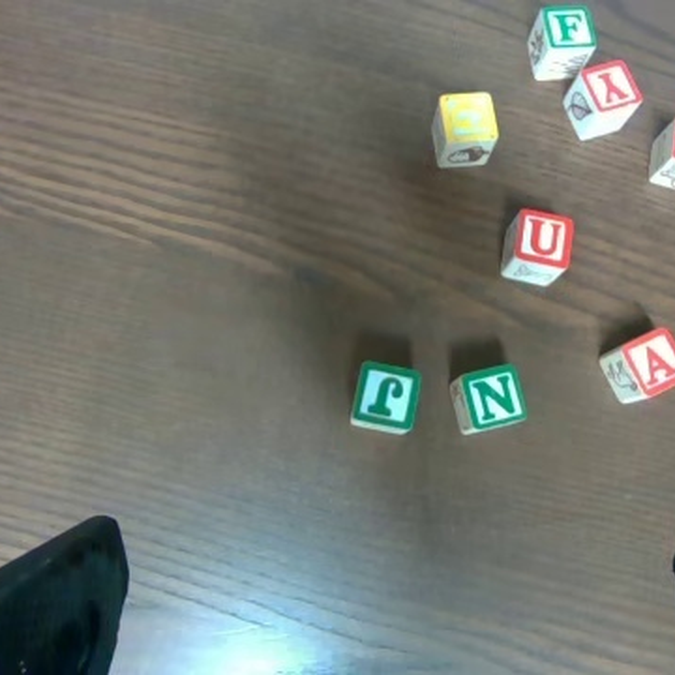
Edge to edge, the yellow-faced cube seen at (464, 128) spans 1.5 in.
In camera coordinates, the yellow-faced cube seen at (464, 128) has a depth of 13.6 in.
